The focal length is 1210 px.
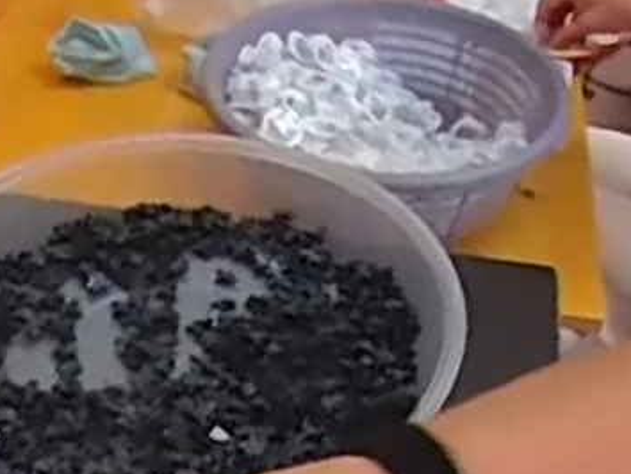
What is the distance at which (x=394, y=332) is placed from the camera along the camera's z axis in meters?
0.52

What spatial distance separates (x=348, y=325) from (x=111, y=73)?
2.451ft

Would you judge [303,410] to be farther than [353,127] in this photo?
No

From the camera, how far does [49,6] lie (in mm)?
1476

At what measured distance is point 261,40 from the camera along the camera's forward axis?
3.496 feet

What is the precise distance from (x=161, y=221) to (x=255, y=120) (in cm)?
41.0

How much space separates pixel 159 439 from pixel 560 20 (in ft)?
3.07

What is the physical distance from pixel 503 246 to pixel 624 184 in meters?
0.18

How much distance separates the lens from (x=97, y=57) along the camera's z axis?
1188mm

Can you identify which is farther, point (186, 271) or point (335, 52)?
point (335, 52)

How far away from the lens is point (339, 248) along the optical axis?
0.57 m

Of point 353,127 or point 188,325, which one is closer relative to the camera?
point 188,325

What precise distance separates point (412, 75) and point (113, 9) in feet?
1.80

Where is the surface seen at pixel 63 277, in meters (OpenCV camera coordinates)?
(-0.113, 0.018, 0.548)

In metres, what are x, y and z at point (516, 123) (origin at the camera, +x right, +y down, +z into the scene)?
(0.177, -0.100, 1.056)

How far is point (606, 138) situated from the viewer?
1205mm

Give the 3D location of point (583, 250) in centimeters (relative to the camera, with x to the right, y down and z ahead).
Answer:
(24.6, 1.2, 110.0)

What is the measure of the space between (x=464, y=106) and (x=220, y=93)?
0.799ft

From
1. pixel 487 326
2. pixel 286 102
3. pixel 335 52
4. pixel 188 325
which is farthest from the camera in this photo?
pixel 335 52

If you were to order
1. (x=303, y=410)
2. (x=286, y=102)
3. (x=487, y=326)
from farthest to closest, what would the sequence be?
(x=286, y=102), (x=487, y=326), (x=303, y=410)

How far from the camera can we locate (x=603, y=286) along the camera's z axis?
1112 mm

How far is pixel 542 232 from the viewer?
3.595 ft

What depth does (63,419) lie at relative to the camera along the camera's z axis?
47.6cm
